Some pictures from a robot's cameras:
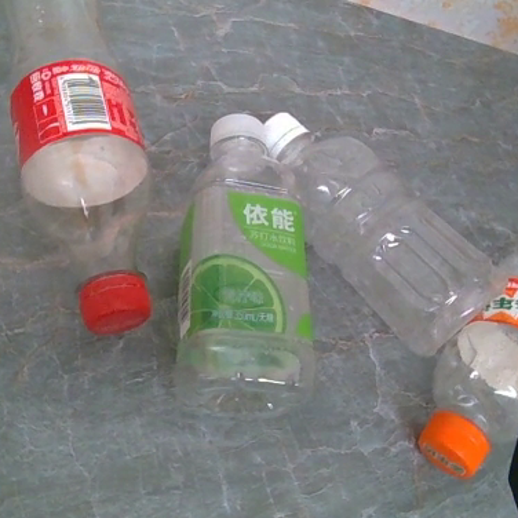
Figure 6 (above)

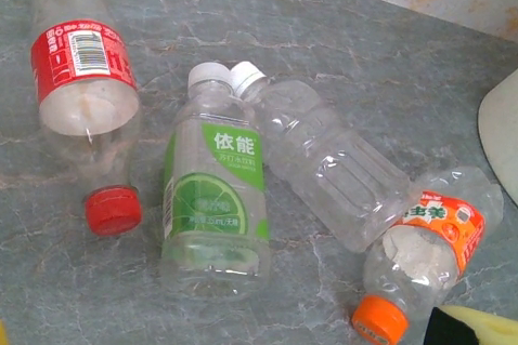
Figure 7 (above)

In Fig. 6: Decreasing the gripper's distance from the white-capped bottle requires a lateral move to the right.
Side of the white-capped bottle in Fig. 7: right.
